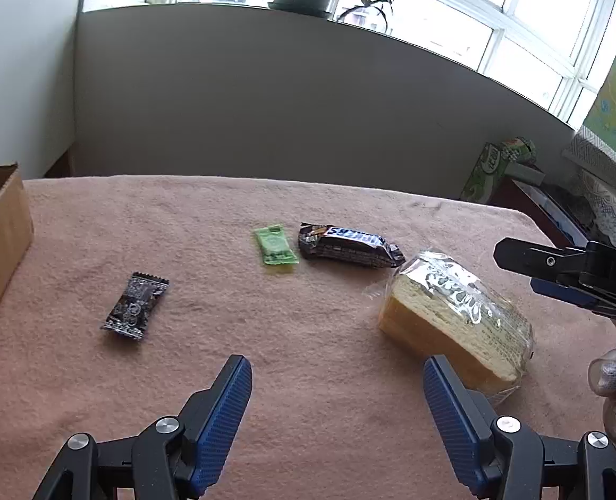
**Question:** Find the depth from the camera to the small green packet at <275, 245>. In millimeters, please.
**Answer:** 252mm.

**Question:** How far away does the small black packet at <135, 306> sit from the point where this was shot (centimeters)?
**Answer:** 17.7cm.

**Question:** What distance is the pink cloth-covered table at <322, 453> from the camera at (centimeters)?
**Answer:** 13.9cm.

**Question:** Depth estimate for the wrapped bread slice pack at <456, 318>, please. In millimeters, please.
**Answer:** 181mm.

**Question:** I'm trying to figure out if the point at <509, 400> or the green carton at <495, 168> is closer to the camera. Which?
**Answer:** The point at <509, 400>.

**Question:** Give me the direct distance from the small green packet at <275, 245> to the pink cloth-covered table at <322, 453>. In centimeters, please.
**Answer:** 15.6cm.

